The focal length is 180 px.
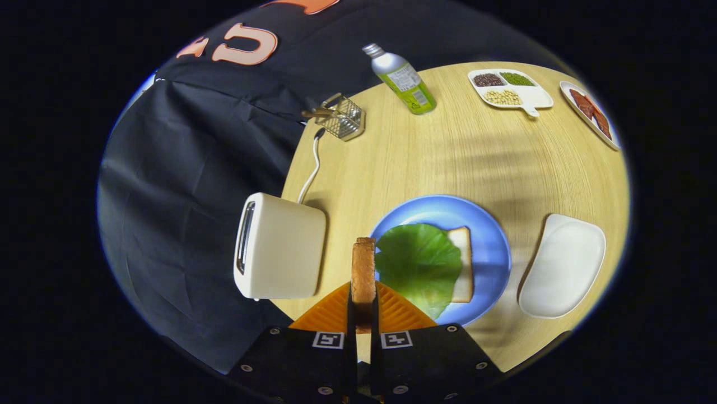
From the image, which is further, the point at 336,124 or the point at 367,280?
the point at 336,124

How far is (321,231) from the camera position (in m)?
0.371

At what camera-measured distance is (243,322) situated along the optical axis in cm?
57.5

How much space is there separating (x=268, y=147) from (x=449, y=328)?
3.504 feet

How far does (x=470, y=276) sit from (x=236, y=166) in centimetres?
102.8

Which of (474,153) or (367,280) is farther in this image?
(474,153)

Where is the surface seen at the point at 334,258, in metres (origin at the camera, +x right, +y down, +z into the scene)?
(-0.059, 0.116, 0.361)

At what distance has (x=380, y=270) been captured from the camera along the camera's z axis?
0.803ft

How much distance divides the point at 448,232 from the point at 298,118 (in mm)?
1000

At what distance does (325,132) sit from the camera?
554 mm

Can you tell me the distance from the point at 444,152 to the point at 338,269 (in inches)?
12.37

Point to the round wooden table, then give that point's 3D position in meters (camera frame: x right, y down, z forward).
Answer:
(448, 163), at (0.134, -0.083, 0.258)

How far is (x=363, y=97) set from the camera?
477 mm

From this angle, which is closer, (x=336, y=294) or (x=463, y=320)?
(x=336, y=294)

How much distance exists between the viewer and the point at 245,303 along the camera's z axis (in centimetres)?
62.3

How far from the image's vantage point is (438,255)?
20.6 centimetres

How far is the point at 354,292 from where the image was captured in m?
0.112

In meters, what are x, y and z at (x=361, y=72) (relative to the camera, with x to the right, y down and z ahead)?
(-0.005, -0.571, 0.490)
